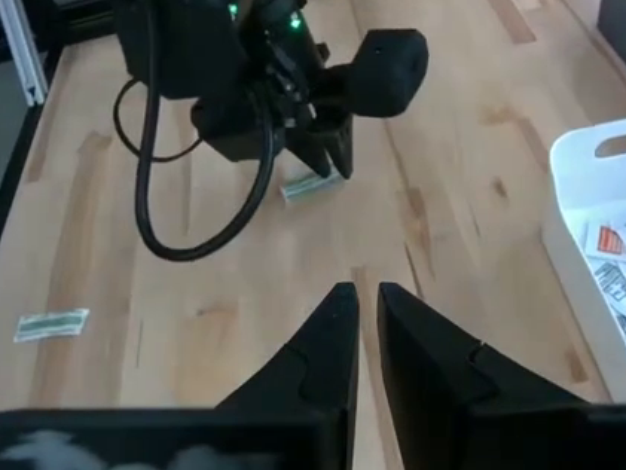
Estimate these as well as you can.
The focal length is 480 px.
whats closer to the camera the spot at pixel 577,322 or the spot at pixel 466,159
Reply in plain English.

The spot at pixel 577,322 sits closer.

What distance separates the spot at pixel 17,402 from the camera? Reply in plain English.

Its depth is about 36.6cm.

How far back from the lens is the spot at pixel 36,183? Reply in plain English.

Around 49.5cm.

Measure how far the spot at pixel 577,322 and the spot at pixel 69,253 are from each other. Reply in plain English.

That's roughly 41.1cm.

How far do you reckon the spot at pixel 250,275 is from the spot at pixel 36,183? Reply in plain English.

That's roughly 27.0cm.

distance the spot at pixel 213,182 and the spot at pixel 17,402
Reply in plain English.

My estimate is 23.0cm.

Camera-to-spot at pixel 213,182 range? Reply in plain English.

It's roughly 44.6cm from the lens.

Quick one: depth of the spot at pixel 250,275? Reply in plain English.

It's about 38.2cm away.

